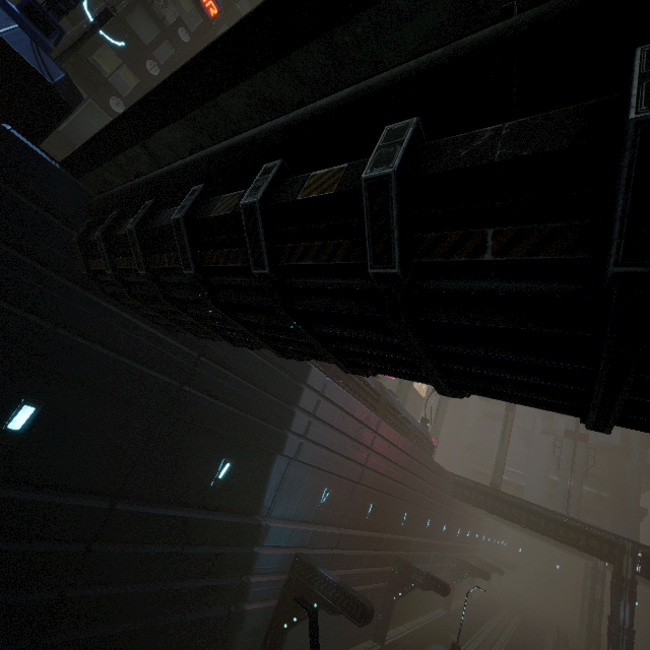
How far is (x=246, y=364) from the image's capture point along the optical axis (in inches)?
420

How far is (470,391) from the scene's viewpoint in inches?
140

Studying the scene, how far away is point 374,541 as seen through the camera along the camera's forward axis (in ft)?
63.8

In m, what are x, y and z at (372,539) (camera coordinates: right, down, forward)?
(2.79, 12.69, 19.20)

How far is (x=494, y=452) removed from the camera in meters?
54.8

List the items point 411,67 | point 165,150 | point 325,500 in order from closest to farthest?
point 411,67 → point 165,150 → point 325,500

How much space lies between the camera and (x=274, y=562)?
12.7 m

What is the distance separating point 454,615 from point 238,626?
32209 mm

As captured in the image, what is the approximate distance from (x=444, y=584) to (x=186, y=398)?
69.2 ft

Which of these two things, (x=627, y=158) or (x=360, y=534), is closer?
(x=627, y=158)

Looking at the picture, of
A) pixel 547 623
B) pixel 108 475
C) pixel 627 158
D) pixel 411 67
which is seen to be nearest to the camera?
pixel 627 158

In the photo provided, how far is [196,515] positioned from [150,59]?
68.6 ft

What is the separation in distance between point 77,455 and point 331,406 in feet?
30.8

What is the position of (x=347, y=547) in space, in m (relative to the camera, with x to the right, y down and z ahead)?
(1.20, 11.70, 17.06)

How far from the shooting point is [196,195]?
3.82 metres

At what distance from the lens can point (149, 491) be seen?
8820 mm

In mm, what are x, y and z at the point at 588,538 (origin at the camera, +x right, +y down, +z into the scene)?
(20768, 16846, 25609)

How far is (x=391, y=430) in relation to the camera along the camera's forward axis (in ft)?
64.9

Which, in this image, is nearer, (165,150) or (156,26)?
(165,150)

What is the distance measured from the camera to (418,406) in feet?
166

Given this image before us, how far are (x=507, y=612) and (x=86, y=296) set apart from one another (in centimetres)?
6148

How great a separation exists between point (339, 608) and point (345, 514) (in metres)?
5.12

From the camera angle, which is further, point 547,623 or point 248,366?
point 547,623
